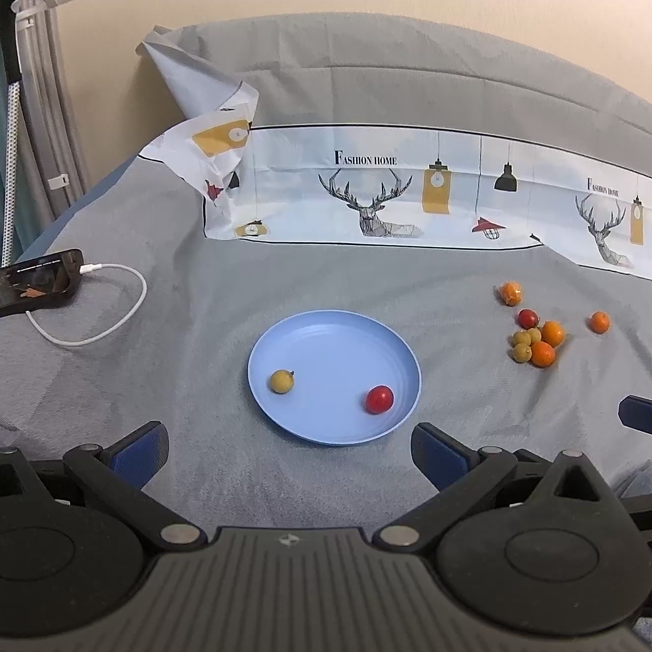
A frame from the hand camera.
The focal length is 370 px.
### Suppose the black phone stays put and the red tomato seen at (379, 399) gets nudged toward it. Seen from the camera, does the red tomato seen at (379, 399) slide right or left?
Left.

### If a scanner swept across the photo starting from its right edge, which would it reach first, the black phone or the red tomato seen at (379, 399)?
The red tomato.

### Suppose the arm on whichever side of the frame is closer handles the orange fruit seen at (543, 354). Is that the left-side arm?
No.

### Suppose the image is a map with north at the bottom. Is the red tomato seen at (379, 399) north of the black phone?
Yes.

